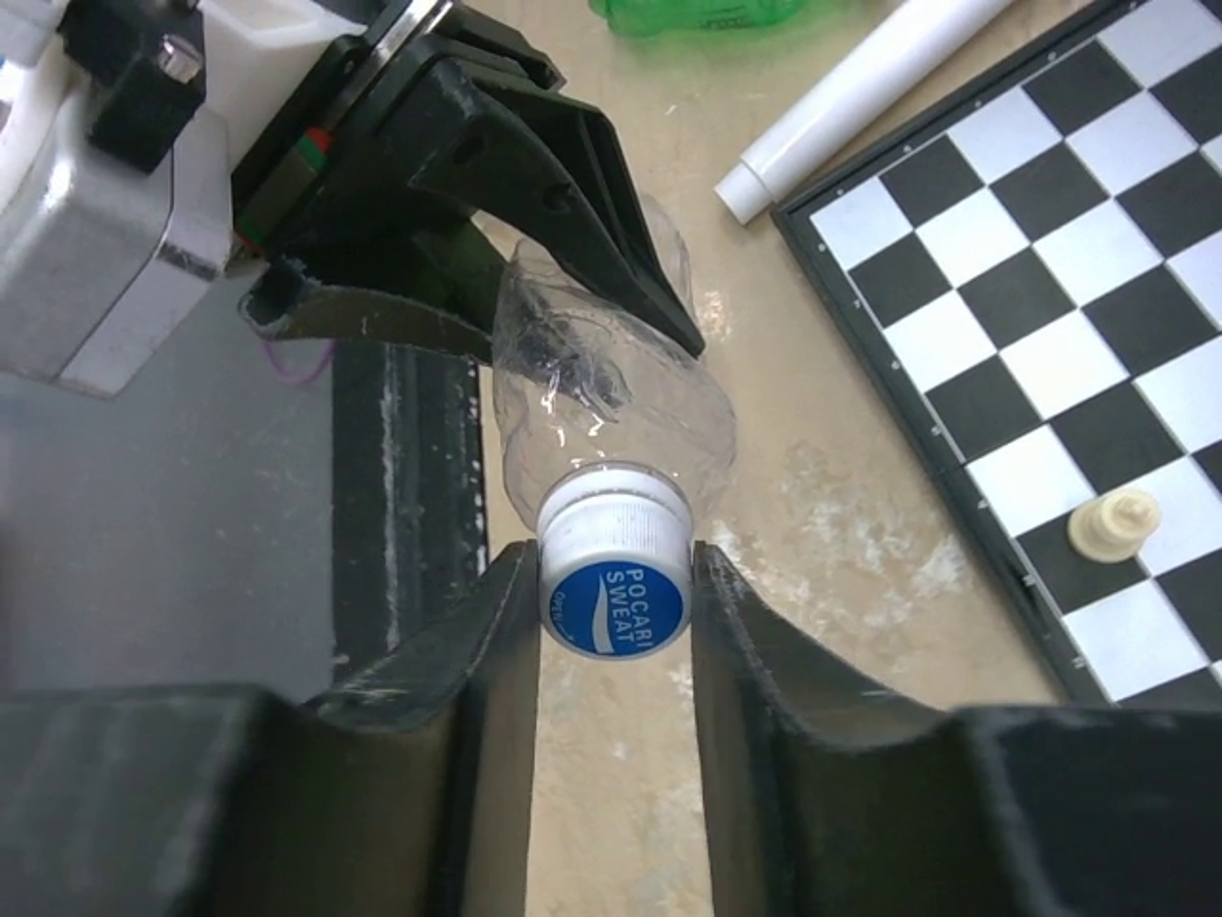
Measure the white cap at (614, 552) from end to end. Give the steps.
True size: about 3.6 cm
Edge pixels: (614, 467), (614, 658)
Size in pixels = 658 - 467 = 191 px
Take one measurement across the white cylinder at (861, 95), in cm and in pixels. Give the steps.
True size: about 3.1 cm
Edge pixels: (836, 66), (878, 114)
Size in pixels = sqrt((878 - 836)^2 + (114 - 66)^2) = 64 px
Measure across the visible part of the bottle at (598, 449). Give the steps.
True size: about 5.5 cm
Edge pixels: (505, 449), (734, 449)
Size in pixels = 734 - 505 = 229 px
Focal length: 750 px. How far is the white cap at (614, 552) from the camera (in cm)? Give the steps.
Distance = focal length * true size / size in pixels = 750 * 3.6 / 191 = 14.1 cm
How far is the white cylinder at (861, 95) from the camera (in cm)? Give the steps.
Distance = focal length * true size / size in pixels = 750 * 3.1 / 64 = 36.3 cm
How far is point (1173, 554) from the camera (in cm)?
28.4
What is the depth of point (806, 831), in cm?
5.5
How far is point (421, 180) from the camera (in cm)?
14.9
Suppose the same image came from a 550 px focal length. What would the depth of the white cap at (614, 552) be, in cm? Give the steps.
Distance = focal length * true size / size in pixels = 550 * 3.6 / 191 = 10.4 cm
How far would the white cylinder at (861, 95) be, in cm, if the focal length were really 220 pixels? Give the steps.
Distance = focal length * true size / size in pixels = 220 * 3.1 / 64 = 10.7 cm
